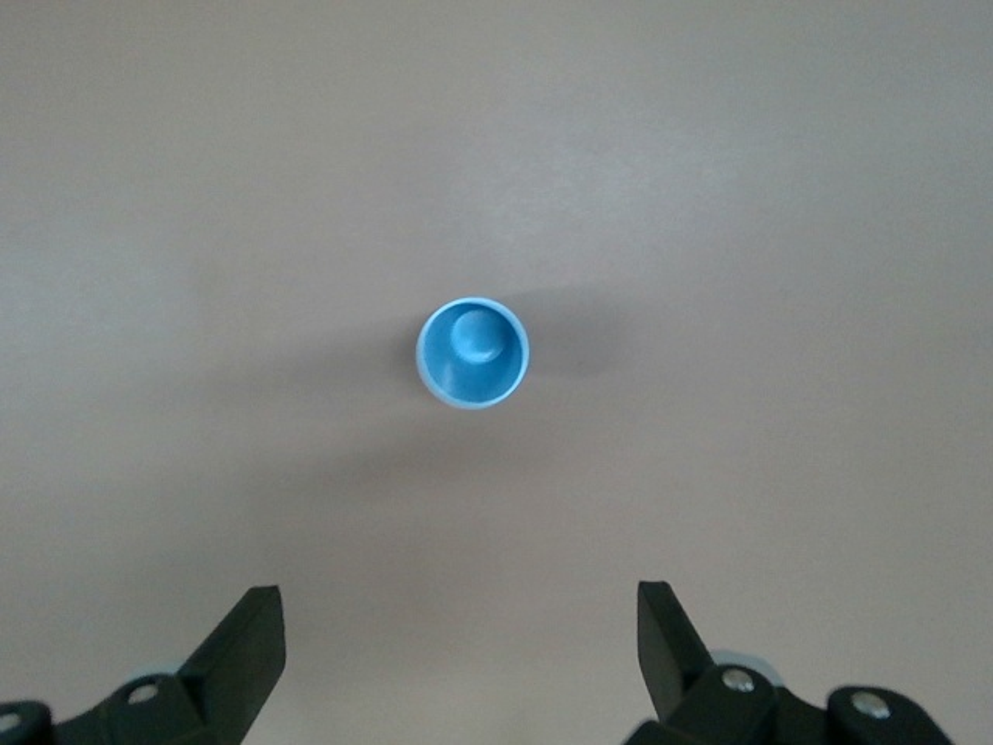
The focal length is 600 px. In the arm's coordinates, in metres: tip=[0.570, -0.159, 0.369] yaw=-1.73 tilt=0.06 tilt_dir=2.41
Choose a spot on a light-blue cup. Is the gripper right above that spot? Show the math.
Light-blue cup: at (474, 349)
Where the gripper would land: (495, 386)
Gap right in the picture ~ -0.021 m
Gap up in the picture ~ 0.021 m
Picture right, in the arm's axes = (cos(yaw), sin(yaw)) = (cos(-1.73), sin(-1.73)) = (-0.159, -0.987)
Picture up, in the arm's axes = (-sin(yaw), cos(yaw)) = (0.987, -0.159)
Move = gap right * picture right + gap up * picture up = -0.021 * (-0.159, -0.987) + 0.021 * (0.987, -0.159) = (0.024, 0.017) m
Goal = tip + move = (0.570, -0.159) + (0.024, 0.017) = (0.594, -0.142) m
Length of the move = sqrt(0.024**2 + 0.017**2) = 0.029 m
Lined up (within 0.02 m)? 0.029 >= 0.02, so no
